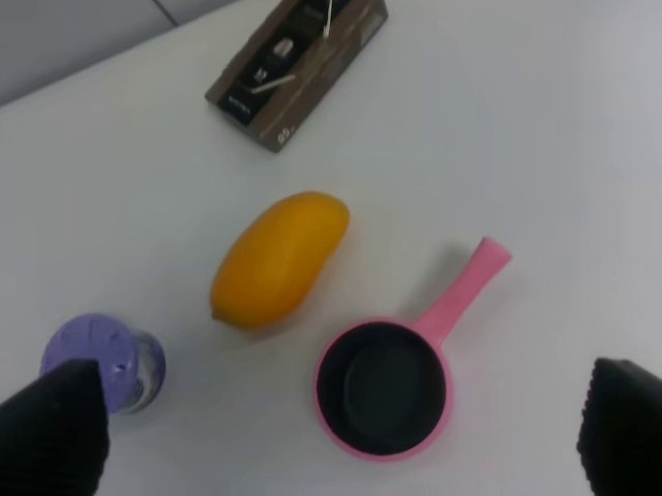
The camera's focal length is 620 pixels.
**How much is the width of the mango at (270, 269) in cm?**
6 cm

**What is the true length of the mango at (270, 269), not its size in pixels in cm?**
11 cm

